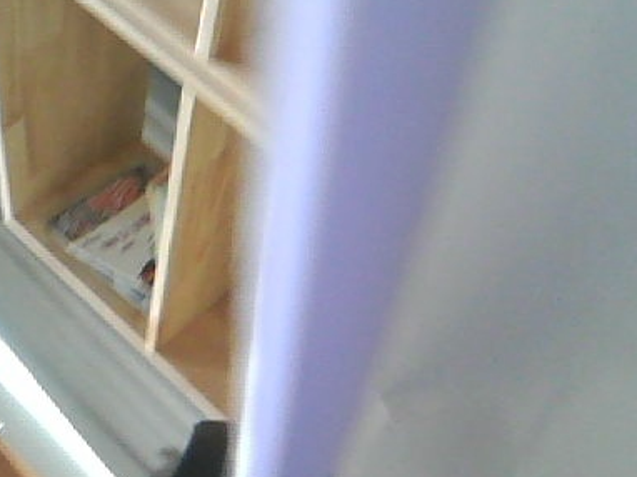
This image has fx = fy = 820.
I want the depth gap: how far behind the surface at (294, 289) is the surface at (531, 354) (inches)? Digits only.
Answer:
22.6
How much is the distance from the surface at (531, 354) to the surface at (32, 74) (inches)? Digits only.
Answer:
31.3
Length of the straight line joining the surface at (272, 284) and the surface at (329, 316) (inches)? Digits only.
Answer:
0.7
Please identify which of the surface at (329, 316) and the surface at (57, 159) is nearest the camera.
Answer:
surface at (329, 316)
